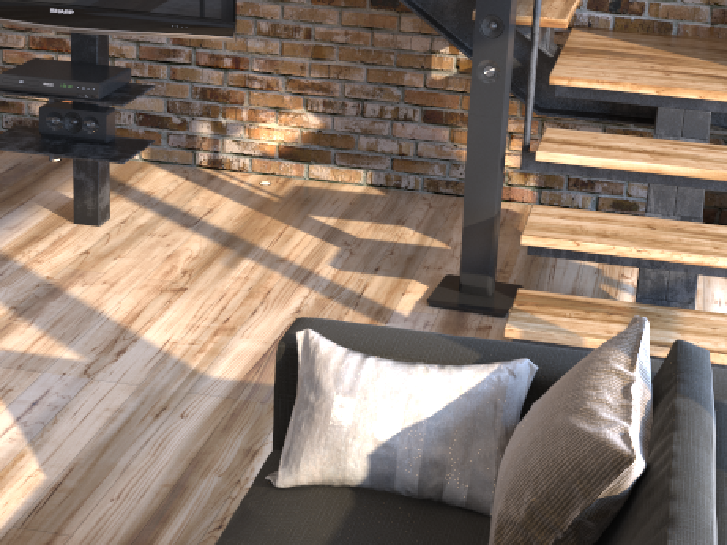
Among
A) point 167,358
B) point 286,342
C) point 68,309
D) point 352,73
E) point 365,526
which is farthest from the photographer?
point 352,73

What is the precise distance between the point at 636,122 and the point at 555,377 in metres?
2.28

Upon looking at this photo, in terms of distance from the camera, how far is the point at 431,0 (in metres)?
4.89

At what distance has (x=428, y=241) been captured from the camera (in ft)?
16.8

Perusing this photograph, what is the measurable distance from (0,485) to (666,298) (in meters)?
1.96

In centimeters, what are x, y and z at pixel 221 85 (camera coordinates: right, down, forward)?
(-58, -76, 568)

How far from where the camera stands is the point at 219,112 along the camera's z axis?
18.8 ft

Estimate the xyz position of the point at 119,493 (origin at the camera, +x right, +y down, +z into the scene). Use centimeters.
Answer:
(-57, 52, 339)

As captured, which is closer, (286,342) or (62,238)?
(286,342)

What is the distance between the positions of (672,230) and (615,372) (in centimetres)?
185

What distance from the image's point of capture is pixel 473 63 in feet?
14.1

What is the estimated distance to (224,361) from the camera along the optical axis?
4.09m

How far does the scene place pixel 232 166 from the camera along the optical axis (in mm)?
5794

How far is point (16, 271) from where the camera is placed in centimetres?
468

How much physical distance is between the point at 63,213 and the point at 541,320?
2069 mm

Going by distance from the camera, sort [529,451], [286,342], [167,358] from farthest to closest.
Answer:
[167,358], [286,342], [529,451]

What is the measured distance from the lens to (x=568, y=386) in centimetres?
245

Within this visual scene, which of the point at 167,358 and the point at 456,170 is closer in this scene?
the point at 167,358

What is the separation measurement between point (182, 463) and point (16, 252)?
62.6 inches

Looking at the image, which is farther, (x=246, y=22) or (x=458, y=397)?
(x=246, y=22)

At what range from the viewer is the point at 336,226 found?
17.1 ft

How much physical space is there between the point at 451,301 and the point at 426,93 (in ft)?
4.11

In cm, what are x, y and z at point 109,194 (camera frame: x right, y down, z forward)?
(-92, -29, 516)
